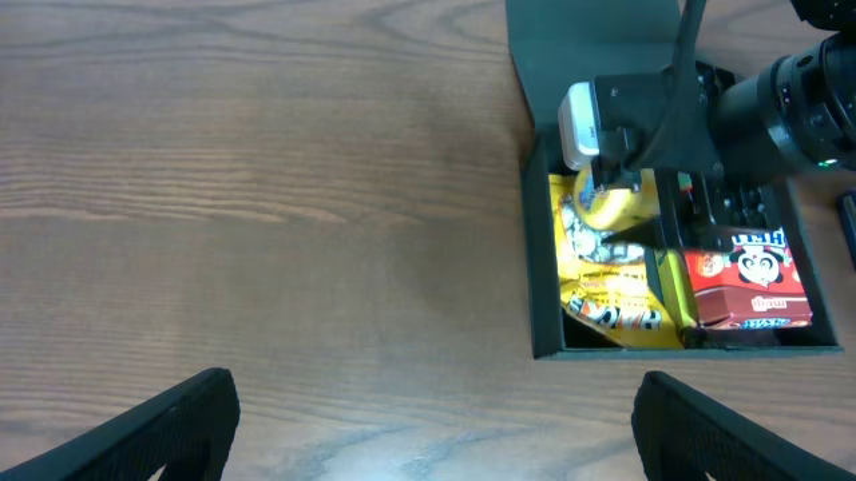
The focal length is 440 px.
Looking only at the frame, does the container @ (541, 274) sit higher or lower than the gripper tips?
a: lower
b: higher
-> b
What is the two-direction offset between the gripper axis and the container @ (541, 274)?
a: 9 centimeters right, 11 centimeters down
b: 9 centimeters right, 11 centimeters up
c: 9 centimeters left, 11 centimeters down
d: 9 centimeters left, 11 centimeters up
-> a
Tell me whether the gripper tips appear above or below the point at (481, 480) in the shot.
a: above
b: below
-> a
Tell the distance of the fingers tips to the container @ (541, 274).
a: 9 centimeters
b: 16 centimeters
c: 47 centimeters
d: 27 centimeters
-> d
